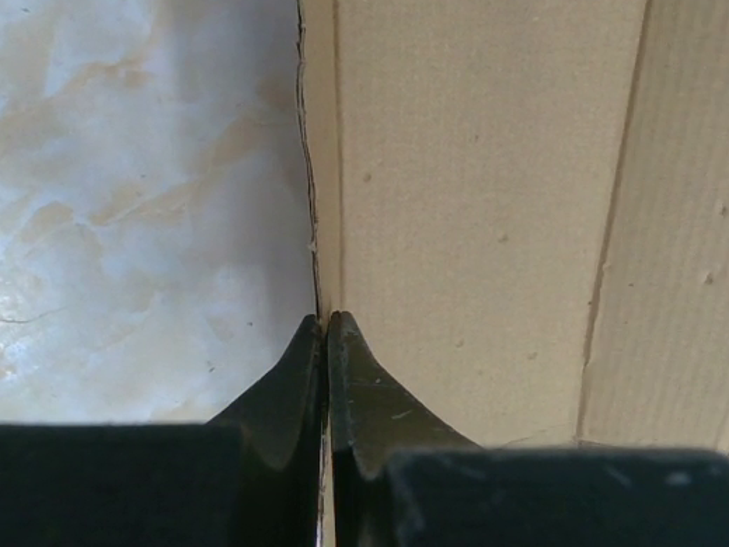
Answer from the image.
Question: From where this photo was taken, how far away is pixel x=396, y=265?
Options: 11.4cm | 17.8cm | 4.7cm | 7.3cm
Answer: 17.8cm

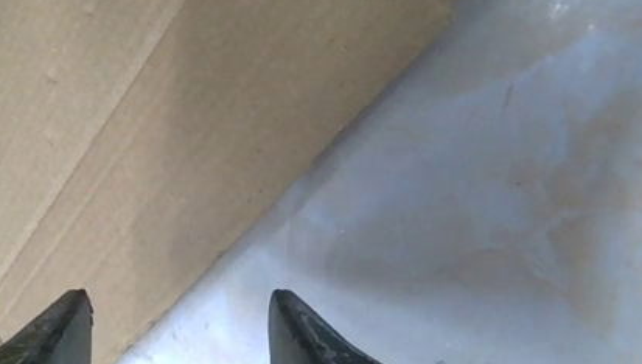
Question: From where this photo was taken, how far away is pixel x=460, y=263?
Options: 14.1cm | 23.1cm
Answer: 14.1cm

